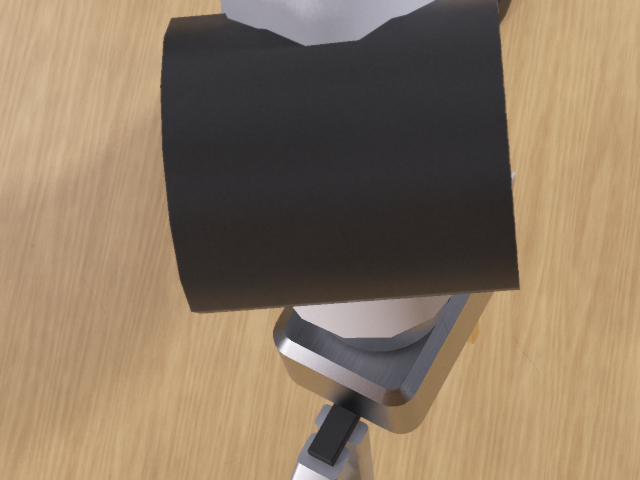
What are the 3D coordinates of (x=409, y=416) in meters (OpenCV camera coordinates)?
(0.028, 0.056, 0.737)

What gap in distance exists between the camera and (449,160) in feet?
1.906

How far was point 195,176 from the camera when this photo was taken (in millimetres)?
586

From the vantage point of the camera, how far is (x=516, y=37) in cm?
120.1

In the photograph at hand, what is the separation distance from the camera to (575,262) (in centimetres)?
116.6

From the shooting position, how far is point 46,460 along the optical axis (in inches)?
45.93

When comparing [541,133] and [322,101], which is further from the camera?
[541,133]

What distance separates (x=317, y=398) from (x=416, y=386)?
1.444ft

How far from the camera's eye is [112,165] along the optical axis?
1.206m

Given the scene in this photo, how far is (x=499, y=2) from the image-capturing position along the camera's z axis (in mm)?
1174

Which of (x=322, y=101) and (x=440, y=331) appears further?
(x=440, y=331)

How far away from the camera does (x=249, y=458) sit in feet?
3.793

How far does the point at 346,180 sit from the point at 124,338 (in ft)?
1.997

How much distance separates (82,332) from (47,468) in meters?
0.071

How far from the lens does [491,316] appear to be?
116.3cm

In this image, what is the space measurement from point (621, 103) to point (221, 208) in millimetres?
628

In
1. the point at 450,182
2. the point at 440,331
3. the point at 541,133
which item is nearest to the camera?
the point at 450,182

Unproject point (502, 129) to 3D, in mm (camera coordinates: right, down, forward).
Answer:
(45, -27, 579)

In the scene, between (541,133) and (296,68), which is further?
(541,133)

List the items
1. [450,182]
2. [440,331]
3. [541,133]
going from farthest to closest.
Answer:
[541,133] > [440,331] > [450,182]

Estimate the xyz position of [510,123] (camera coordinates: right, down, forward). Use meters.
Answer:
(0.097, -0.059, 1.189)

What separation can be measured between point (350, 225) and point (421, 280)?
0.090 ft

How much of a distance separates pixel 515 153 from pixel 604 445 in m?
0.156
